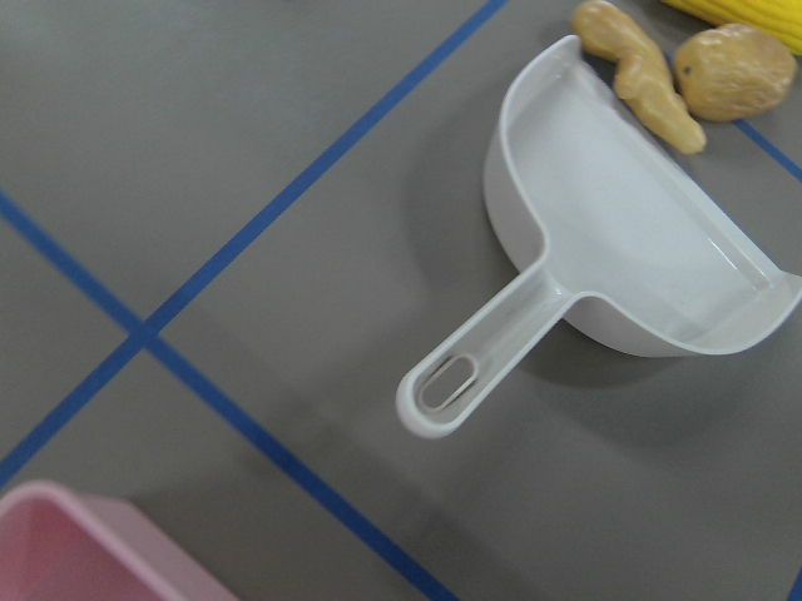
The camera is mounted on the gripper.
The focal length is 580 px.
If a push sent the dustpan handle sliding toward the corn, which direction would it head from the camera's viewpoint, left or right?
Right

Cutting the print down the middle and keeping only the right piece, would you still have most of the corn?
Yes

